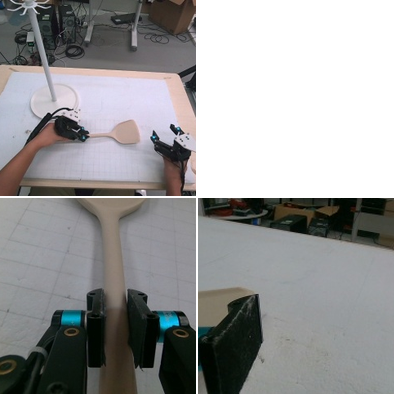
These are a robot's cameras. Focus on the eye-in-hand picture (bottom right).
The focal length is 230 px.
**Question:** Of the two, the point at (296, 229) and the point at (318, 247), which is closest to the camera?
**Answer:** point at (318, 247)

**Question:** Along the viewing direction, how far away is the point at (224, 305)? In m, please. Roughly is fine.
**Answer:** 0.23

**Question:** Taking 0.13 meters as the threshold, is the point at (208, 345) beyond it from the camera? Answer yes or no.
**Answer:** no

